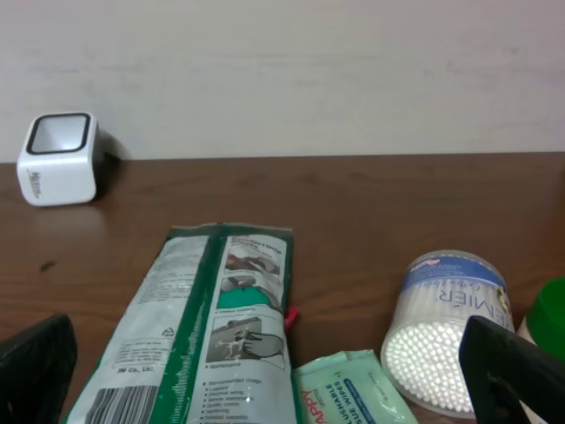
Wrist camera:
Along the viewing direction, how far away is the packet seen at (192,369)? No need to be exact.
About 23 cm.
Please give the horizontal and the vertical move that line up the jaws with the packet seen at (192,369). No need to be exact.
4 cm to the left and 11 cm down in the gripper's frame.
